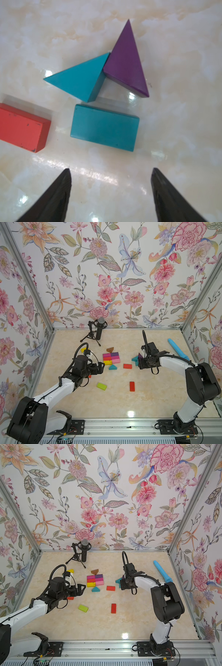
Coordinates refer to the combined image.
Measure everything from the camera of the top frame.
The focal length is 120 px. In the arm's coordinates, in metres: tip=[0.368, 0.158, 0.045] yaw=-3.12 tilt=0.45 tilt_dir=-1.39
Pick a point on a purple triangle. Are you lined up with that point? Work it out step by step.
Purple triangle: at (126, 63)
Where the gripper would land: (114, 158)
Error right in the picture ≈ 0.011 m
Error up in the picture ≈ 0.082 m
Picture right, in the arm's axes = (cos(yaw), sin(yaw)) = (cos(-3.12), sin(-3.12)) = (-1.000, -0.022)
Picture up, in the arm's axes = (-sin(yaw), cos(yaw)) = (0.022, -1.000)
Move = error right · picture right + error up · picture up = 0.011 · (-1.000, -0.022) + 0.082 · (0.022, -1.000) = (-0.009, -0.082) m
Target = tip + move = (0.368, 0.158) + (-0.009, -0.082) = (0.359, 0.076) m
Distance to move = √((-0.009)² + (-0.082)²) = 0.082 m
Lined up (within 0.02 m)? 0.082 ≥ 0.02, so no
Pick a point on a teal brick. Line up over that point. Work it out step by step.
Teal brick: at (104, 126)
Where the gripper would land: (114, 158)
Error right in the picture ≈ -0.008 m
Error up in the picture ≈ 0.033 m
Picture right, in the arm's axes = (cos(yaw), sin(yaw)) = (cos(-3.12), sin(-3.12)) = (-1.000, -0.022)
Picture up, in the arm's axes = (-sin(yaw), cos(yaw)) = (0.022, -1.000)
Move = error right · picture right + error up · picture up = -0.008 · (-1.000, -0.022) + 0.033 · (0.022, -1.000) = (0.009, -0.033) m
Target = tip + move = (0.368, 0.158) + (0.009, -0.033) = (0.377, 0.125) m
Distance to move = √(0.009² + (-0.033)²) = 0.034 m
Lined up to begin with (within 0.02 m)? 0.034 ≥ 0.02, so no
